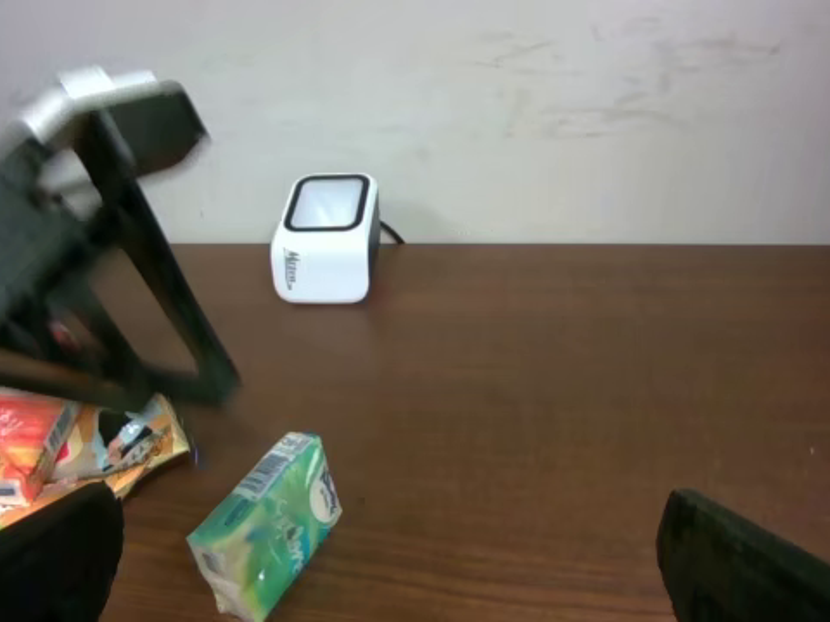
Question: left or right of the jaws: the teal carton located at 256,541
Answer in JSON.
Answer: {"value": "left"}

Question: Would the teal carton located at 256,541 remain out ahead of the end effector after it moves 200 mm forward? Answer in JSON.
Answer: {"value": false}

